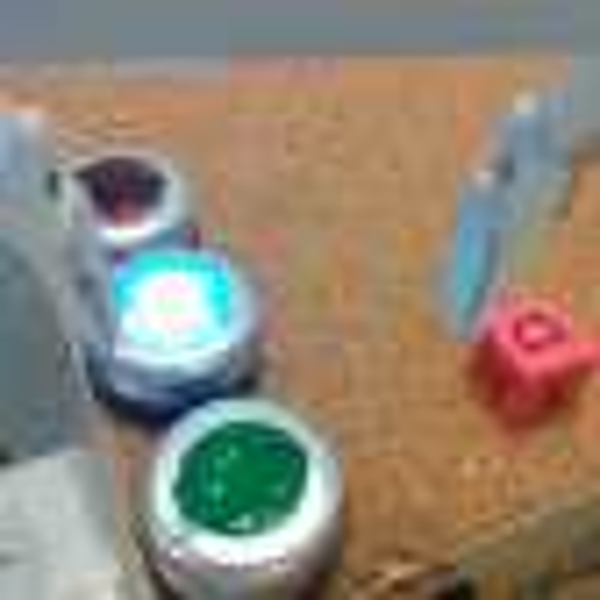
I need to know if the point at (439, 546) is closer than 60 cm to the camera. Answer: yes
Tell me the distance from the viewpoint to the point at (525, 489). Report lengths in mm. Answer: 285 mm
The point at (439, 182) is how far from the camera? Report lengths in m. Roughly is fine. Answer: 0.41 m
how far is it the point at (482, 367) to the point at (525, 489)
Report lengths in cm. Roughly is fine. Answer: 5 cm
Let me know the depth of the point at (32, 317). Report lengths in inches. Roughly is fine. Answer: 50 in
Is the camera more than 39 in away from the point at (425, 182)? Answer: no
